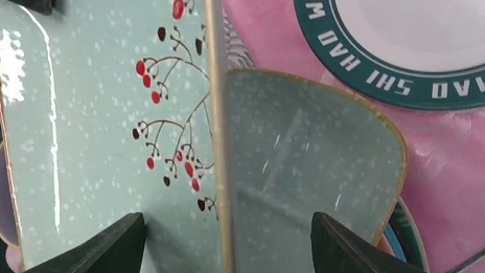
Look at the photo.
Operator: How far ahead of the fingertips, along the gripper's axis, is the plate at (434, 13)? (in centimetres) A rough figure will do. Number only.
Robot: 16
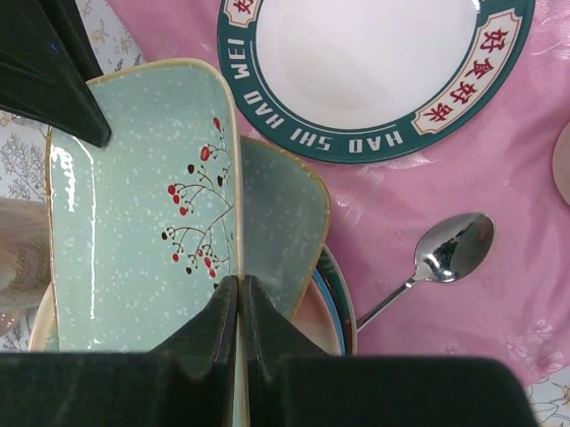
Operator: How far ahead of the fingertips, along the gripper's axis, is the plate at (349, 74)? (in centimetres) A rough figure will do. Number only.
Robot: 18
